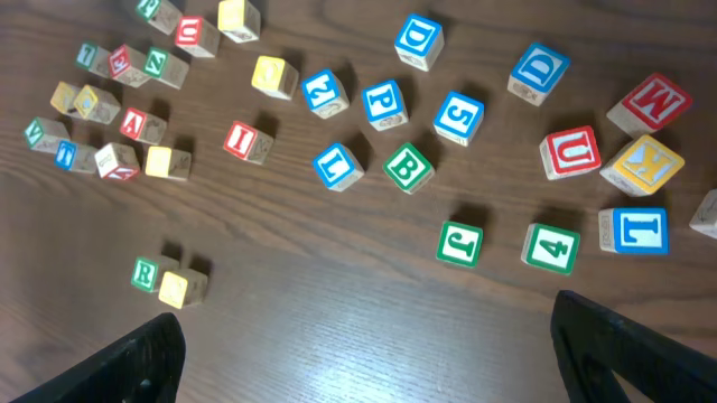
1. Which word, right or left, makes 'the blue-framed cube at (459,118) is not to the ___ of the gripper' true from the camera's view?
left
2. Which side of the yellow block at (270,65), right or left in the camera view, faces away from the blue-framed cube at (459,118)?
left
